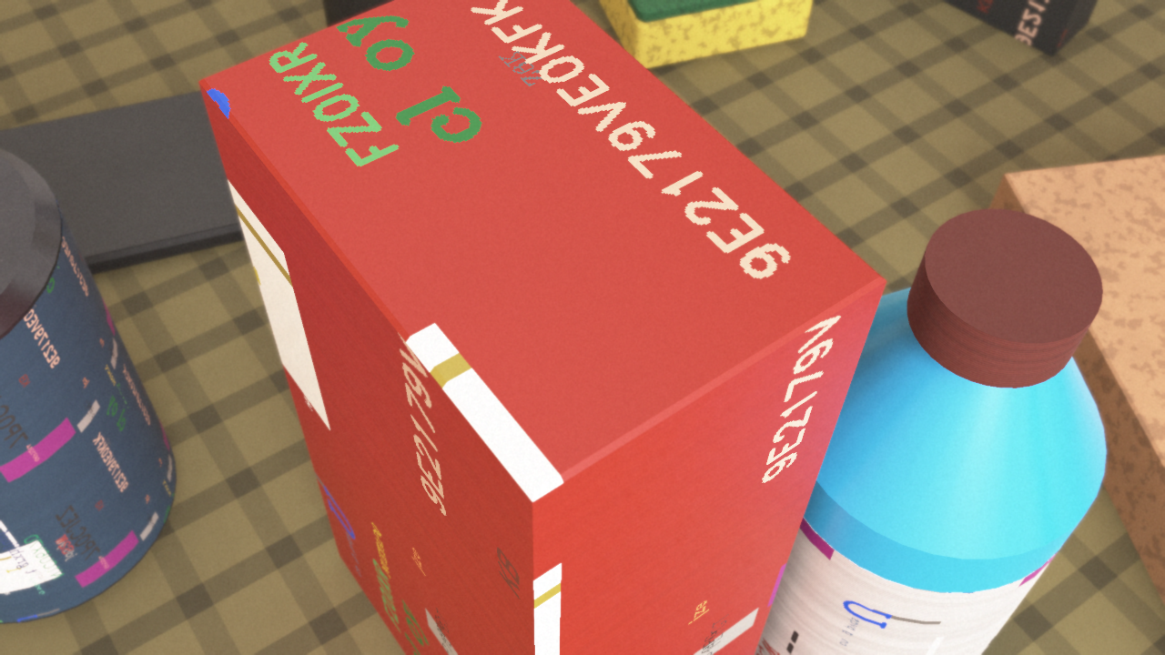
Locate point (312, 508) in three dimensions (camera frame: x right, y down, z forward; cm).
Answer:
(-7.6, 5.1, 33.8)

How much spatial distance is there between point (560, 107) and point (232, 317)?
21.7cm

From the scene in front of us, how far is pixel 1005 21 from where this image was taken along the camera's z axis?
0.469 meters

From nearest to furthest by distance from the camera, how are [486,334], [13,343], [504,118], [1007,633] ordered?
[486,334], [504,118], [13,343], [1007,633]

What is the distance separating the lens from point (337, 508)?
0.953 feet

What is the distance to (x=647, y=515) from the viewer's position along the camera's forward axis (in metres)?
0.177

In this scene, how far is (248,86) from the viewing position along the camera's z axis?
193 mm

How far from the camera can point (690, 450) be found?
17.0cm

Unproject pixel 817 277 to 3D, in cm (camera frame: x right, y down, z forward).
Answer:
(3.4, -0.7, 17.1)

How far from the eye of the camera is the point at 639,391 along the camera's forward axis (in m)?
0.159

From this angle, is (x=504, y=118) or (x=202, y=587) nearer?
(x=504, y=118)

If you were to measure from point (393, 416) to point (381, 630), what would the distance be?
0.143 metres

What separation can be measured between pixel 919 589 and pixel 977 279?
2.59 inches

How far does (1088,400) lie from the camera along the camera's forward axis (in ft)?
0.753

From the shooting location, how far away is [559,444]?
15.3cm

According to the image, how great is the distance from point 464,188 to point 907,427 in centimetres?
9.3

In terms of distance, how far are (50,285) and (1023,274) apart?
0.193 m

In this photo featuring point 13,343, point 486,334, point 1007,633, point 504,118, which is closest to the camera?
point 486,334

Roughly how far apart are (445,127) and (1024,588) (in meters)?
0.150

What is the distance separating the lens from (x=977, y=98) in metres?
0.450

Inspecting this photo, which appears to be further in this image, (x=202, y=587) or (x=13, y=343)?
(x=202, y=587)

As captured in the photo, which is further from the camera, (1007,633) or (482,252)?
(1007,633)

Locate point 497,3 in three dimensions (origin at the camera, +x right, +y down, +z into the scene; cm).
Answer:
(-1.5, -5.6, 20.7)
